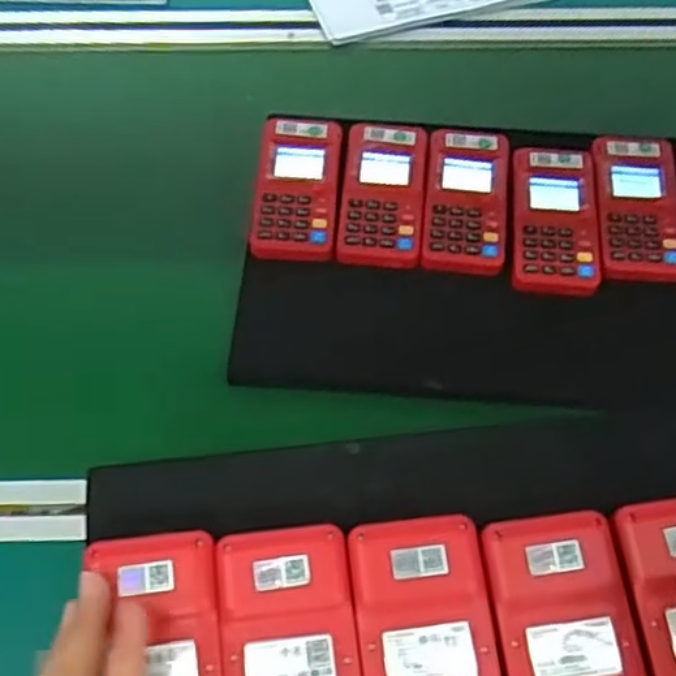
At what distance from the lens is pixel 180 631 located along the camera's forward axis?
0.368 m

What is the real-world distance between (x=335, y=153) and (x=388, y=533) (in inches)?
13.41

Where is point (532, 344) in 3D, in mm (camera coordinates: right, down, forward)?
(149, 5, 631)

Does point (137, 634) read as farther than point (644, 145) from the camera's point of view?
No

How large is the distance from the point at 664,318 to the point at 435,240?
0.176 metres

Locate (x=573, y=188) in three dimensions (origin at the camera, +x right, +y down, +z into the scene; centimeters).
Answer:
(17.8, -11.3, 62.4)

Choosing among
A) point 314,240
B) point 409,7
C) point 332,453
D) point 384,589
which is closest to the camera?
point 384,589

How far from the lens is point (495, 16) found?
757 mm

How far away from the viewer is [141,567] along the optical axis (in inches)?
14.77

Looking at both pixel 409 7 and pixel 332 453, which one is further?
pixel 409 7

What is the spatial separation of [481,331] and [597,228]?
0.373ft

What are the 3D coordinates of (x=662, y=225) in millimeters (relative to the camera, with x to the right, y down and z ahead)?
(239, -82, 609)

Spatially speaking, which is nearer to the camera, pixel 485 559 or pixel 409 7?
pixel 485 559

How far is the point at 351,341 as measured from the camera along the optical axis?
63.0 cm

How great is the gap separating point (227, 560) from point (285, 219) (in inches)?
11.76

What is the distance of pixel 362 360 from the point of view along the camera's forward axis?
637 millimetres

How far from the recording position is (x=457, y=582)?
14.83 inches

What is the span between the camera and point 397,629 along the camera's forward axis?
1.218 feet

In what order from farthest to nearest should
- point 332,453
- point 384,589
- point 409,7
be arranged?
1. point 409,7
2. point 332,453
3. point 384,589

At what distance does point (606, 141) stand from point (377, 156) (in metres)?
0.180

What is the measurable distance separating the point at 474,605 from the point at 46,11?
25.01 inches

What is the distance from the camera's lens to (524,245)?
0.603 metres

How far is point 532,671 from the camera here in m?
0.366
